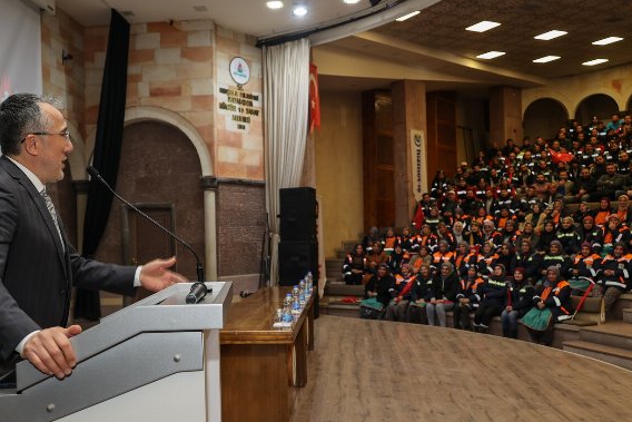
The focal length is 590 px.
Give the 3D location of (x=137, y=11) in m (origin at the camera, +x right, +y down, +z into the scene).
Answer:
(-2.22, -2.46, 7.31)

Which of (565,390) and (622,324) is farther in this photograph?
(622,324)

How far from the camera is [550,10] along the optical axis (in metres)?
10.0

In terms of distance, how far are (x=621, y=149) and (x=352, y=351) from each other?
806cm

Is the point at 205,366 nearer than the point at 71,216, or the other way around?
the point at 205,366

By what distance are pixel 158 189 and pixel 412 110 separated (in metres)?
6.15

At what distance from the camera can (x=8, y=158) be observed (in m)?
1.32

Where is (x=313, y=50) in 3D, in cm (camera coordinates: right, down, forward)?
(-5, -274, 1022)

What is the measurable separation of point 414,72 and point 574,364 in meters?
8.32

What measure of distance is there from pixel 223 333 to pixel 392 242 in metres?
7.56

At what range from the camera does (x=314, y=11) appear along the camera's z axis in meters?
7.64

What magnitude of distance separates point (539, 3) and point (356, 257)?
4.98 metres

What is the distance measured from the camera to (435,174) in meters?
13.7

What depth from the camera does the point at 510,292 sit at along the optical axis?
6.88 m

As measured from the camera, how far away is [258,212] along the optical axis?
8.25 meters

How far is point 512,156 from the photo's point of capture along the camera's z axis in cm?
1270

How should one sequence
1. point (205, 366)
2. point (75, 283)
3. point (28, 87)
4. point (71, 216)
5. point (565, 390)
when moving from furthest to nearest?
1. point (71, 216)
2. point (28, 87)
3. point (565, 390)
4. point (75, 283)
5. point (205, 366)

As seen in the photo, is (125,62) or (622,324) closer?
(622,324)

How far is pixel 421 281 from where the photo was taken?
7820mm

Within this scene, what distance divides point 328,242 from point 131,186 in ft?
18.1

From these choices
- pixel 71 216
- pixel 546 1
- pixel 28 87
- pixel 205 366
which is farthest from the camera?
pixel 546 1

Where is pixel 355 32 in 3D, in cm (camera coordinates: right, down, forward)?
(53, -241, 813)

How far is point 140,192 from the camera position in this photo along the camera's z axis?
303 inches
